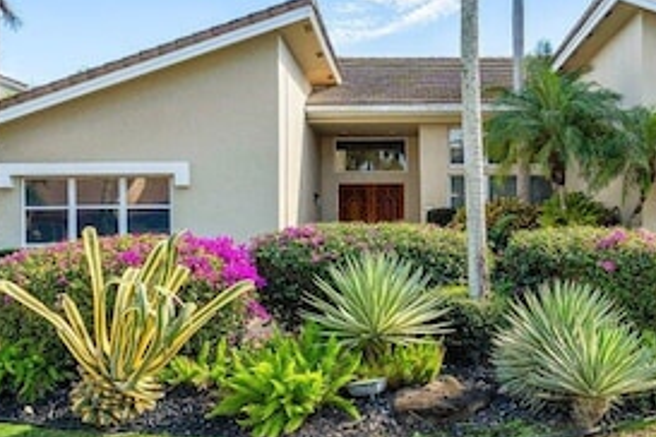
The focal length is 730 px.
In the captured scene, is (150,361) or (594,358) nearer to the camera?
(594,358)

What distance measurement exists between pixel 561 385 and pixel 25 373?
5190 mm

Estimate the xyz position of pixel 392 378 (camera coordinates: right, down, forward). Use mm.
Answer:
(673, 1578, 7217)

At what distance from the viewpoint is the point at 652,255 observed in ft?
25.0

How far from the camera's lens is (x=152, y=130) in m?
15.3

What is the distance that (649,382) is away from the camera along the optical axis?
20.4 feet

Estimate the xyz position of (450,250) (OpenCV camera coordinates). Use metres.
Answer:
(1.60, 0.42, 9.18)

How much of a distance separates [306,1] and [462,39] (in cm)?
678

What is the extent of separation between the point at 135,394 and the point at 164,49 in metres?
9.11

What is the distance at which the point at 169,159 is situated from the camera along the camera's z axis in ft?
49.9

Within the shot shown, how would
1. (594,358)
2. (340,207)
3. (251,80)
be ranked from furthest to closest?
(340,207) > (251,80) > (594,358)

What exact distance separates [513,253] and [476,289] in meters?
0.78

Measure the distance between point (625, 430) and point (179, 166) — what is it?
35.7 ft

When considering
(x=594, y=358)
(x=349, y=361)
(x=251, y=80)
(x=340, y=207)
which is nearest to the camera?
(x=594, y=358)

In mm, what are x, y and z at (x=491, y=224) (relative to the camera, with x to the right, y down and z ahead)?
(3344, 123, 14389)

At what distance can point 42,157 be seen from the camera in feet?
51.3

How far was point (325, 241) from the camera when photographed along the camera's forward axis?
9.10 m

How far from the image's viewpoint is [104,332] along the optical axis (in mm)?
7181

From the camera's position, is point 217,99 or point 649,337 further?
point 217,99

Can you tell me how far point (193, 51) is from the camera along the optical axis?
574 inches

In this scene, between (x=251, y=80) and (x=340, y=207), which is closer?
(x=251, y=80)

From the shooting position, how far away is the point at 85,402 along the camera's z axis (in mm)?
7089

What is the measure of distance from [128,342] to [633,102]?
1146cm
